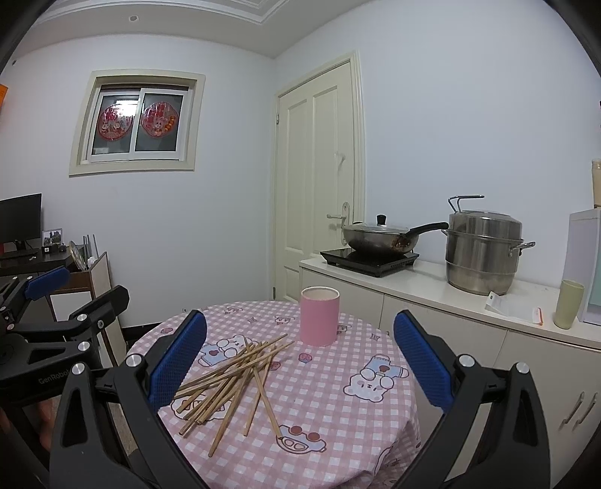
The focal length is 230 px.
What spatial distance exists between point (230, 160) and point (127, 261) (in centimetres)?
113.0

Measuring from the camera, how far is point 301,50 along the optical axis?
1.50 metres

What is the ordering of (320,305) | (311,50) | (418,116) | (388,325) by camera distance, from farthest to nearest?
(311,50)
(418,116)
(388,325)
(320,305)

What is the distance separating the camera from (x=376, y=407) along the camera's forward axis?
0.27 metres

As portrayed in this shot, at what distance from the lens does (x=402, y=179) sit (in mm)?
1030

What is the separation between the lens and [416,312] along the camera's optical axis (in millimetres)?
549

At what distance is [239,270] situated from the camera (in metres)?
1.92

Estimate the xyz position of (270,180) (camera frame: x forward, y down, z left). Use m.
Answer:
(1.975, -0.568, 0.253)

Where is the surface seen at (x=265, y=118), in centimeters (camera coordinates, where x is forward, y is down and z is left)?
(185.3, -113.7, 29.9)

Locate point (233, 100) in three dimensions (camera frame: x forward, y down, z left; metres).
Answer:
(1.650, -1.230, 0.556)

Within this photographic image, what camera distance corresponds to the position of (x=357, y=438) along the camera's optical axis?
0.21m

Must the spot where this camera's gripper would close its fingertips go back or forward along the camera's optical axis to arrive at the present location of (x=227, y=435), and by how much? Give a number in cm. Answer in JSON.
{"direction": "forward", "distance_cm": 8.3}

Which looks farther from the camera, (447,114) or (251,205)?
(251,205)

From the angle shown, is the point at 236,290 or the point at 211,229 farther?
the point at 236,290

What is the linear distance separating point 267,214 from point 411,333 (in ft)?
6.45

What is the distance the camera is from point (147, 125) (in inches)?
53.30

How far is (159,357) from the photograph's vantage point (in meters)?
0.07

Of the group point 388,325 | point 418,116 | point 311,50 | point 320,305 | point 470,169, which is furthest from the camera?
point 311,50

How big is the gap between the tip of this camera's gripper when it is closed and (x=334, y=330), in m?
0.37

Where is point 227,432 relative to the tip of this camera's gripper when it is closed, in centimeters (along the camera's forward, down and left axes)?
(8.8, 20.5, 9.3)

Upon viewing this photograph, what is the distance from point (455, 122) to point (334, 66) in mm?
965

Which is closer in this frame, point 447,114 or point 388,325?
point 388,325

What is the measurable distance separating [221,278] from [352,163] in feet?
4.36

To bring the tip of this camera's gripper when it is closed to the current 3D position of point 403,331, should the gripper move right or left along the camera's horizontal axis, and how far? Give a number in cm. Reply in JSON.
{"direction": "right", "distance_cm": 5.1}

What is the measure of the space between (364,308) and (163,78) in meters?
2.07

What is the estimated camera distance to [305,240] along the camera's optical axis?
65.74 inches

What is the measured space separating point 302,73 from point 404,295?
1825 millimetres
